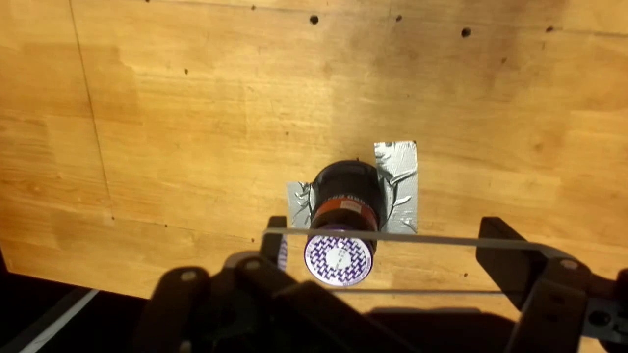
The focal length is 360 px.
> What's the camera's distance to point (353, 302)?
Somewhere near 54.0 cm.
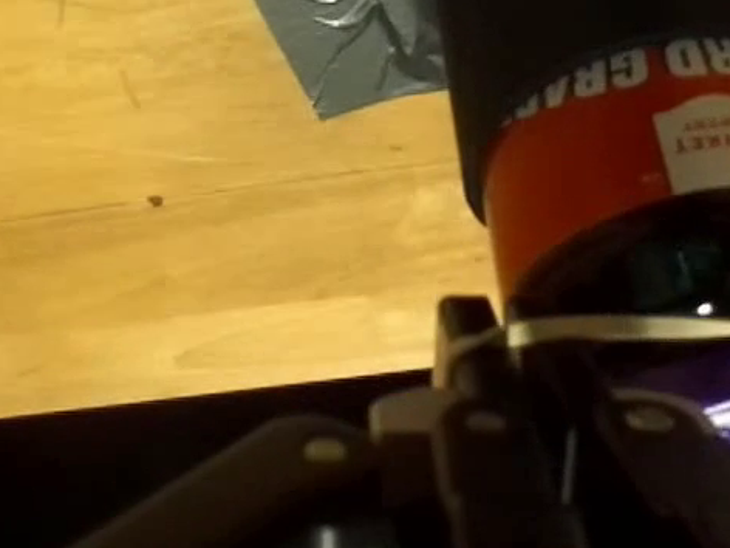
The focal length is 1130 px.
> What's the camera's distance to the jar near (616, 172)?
Somewhere near 20.0 cm.
